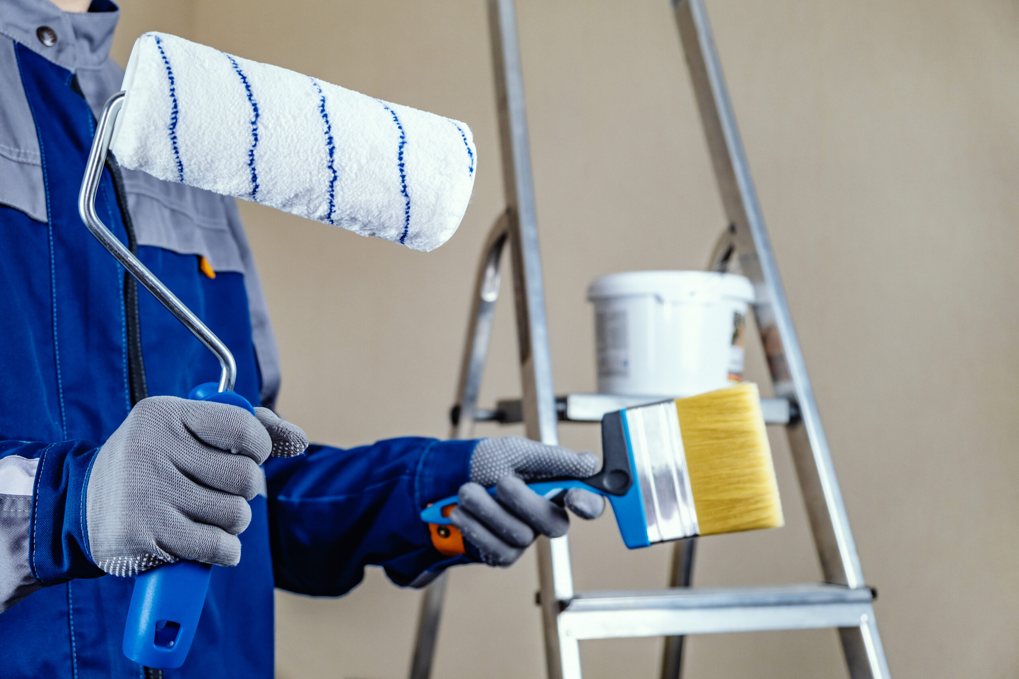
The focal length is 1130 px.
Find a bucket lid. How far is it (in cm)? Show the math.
Position in the image: (672, 285)
Edge pixels: (591, 285), (752, 285)
Span in the image = 752 - 591 = 161 px
True span ≈ 15.9 cm
Distance = focal length × true span / span in the image = 1130 × 15.9 / 161 = 111.6 cm
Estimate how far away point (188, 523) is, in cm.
63.4
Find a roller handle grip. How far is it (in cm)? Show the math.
Position in the image: (172, 590)
Edge pixels: (152, 666), (223, 393)
Span in the image = √((223 - 152)² + (666 - 393)²) = 282 px
True span ≈ 15.6 cm
Distance = focal length × true span / span in the image = 1130 × 15.6 / 282 = 62.5 cm
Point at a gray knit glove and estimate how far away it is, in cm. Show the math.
Position in the image: (179, 482)
Edge pixels: (90, 545), (277, 417)
Span in the image = √((277 - 90)² + (545 - 417)²) = 227 px
True span ≈ 12.8 cm
Distance = focal length × true span / span in the image = 1130 × 12.8 / 227 = 63.7 cm
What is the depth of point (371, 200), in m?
0.666
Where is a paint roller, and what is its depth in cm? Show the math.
Position in the image: (272, 170)
Edge pixels: (135, 660), (297, 73)
Span in the image = √((297 - 135)² + (660 - 73)²) = 609 px
True span ≈ 34.7 cm
Distance = focal length × true span / span in the image = 1130 × 34.7 / 609 = 64.4 cm
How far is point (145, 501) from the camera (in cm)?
62.1
